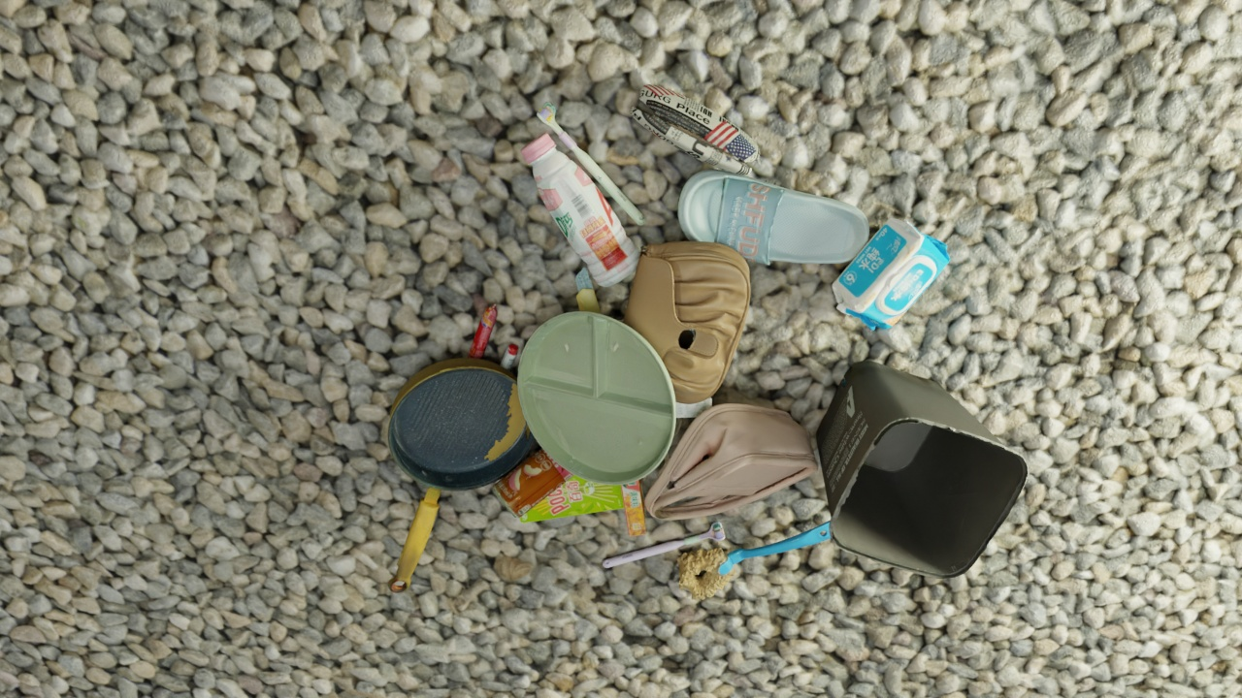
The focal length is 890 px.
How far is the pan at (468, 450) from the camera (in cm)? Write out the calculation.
Opposite edges: (531, 433), (392, 584)
Real size ≈ 27.8 cm
Size in the image = √((531 - 392)² + (584 - 433)²) = 205 px
Distance = focal length · real size / size in the image = 890 · 27.8 / 205 = 120.7 cm
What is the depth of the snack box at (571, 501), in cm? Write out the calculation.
Opposite edges: (520, 516), (623, 501)
Real size ≈ 14.9 cm
Size in the image = √((623 - 520)² + (516 - 501)²) = 104 px
Distance = focal length · real size / size in the image = 890 · 14.9 / 104 = 127.5 cm
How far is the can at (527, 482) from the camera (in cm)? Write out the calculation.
Opposite edges: (506, 507), (558, 465)
Real size ≈ 9.1 cm
Size in the image = √((558 - 506)² + (507 - 465)²) = 67 px
Distance = focal length · real size / size in the image = 890 · 9.1 / 67 = 120.9 cm
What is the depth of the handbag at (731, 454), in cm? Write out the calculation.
Opposite edges: (645, 497), (811, 441)
Real size ≈ 23.7 cm
Size in the image = √((811 - 645)² + (497 - 441)²) = 175 px
Distance = focal length · real size / size in the image = 890 · 23.7 / 175 = 120.5 cm
